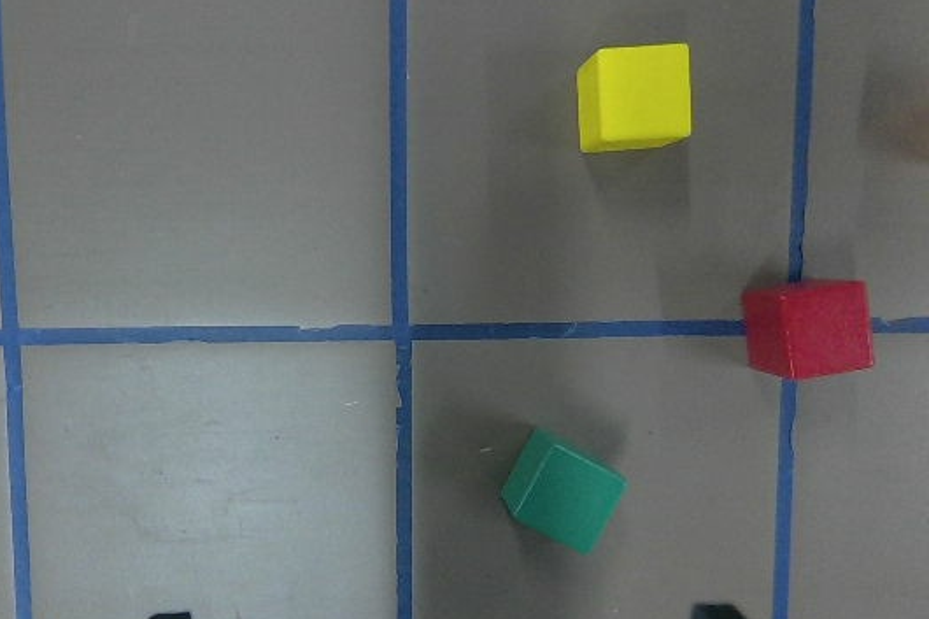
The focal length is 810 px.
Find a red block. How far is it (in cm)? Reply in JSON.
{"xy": [810, 327], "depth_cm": 45.1}
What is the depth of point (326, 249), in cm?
49.3
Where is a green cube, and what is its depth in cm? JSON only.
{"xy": [561, 493], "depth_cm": 45.9}
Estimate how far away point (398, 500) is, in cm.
50.9
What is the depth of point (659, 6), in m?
0.48
